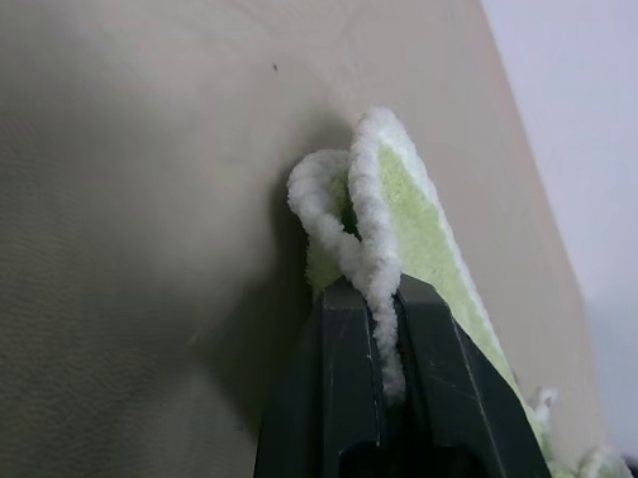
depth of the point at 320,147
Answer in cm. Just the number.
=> 14.0
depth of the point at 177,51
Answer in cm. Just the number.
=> 10.1
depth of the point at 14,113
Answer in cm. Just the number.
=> 7.3
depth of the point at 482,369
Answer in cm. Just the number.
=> 6.9
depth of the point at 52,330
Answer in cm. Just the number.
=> 7.1
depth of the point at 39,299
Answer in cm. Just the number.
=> 7.1
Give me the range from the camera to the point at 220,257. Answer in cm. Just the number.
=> 9.9
